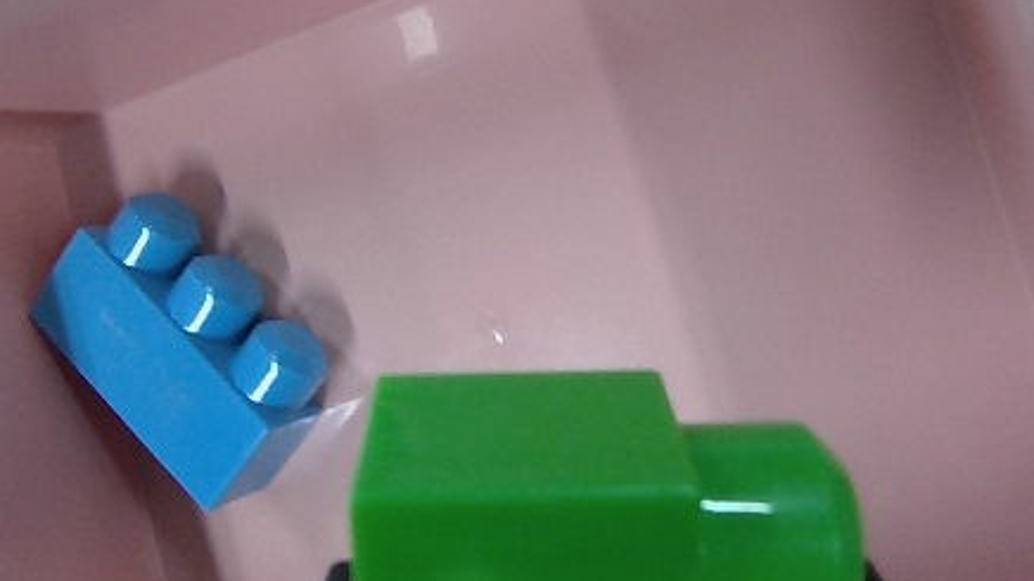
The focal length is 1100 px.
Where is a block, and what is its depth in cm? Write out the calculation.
Position in the image: (150, 321)
Opposite edges: (75, 232), (289, 454)
Span in pixels = √((289 − 75)² + (454 − 232)²) = 308 px
Physical span ≈ 10.2 cm
Depth = focal length × physical span ÷ span in pixels = 1100 × 10.2 ÷ 308 = 36.4 cm
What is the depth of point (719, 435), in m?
0.135
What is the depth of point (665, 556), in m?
0.119
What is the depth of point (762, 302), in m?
0.320
